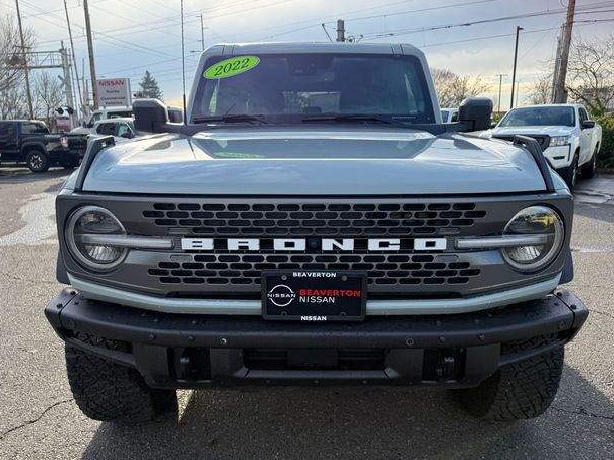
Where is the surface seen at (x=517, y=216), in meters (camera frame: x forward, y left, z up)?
(2.02, -0.81, 0.05)

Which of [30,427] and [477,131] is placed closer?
[30,427]

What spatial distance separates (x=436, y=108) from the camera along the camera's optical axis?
3.60 meters

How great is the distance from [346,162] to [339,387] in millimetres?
898

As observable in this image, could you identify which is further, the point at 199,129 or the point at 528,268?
the point at 199,129

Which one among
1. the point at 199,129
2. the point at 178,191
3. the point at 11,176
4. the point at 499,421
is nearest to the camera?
the point at 178,191

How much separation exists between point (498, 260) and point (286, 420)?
144 centimetres

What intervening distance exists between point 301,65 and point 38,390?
264cm

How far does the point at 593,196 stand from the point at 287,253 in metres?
10.5

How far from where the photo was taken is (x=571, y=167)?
10.3m

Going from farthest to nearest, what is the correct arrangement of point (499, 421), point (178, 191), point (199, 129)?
point (199, 129)
point (499, 421)
point (178, 191)

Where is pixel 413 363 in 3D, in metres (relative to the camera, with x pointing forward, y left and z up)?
(2.00, -0.41, -0.51)

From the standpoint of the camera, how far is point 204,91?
11.9 feet

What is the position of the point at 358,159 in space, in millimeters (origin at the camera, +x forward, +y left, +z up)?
(2144, -211, 291)

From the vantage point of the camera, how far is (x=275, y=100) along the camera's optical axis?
11.4ft

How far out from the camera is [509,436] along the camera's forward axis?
8.56 ft

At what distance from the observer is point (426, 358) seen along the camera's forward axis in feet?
6.72

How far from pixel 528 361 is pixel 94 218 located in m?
1.94

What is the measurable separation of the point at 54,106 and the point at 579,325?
67928 millimetres

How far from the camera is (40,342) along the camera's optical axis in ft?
12.1

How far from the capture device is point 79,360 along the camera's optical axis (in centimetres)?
235

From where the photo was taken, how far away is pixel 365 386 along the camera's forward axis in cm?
205

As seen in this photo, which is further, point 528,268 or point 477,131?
point 477,131
